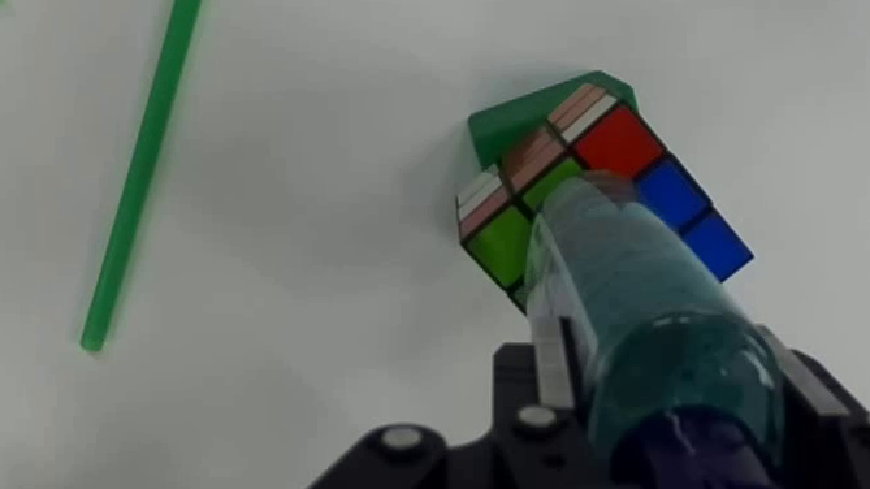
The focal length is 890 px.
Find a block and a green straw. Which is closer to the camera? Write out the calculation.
Block: at (666, 186), depth ≈ 21.6 cm
Green straw: at (105, 301), depth ≈ 33.2 cm
Compare the depths: 21.6 < 33.2
Closer to the camera: block
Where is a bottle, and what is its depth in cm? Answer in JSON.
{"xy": [678, 362], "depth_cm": 14.2}
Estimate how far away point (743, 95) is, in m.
0.313
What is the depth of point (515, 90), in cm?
31.1
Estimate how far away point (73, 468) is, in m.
0.354
